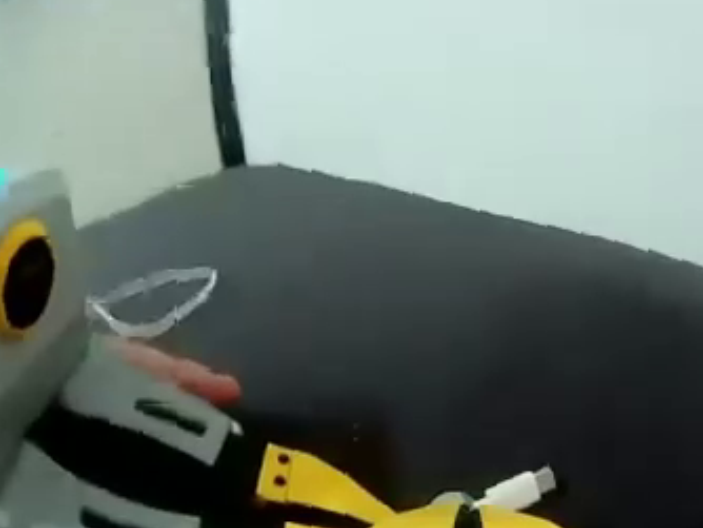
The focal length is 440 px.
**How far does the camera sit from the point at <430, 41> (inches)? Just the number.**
15.2

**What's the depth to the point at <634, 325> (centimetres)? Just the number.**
18.9

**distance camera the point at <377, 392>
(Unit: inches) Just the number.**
7.4

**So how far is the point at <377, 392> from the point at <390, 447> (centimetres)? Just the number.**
3.4

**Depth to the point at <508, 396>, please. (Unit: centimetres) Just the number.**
16.7

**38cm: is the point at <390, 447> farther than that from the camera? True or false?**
False

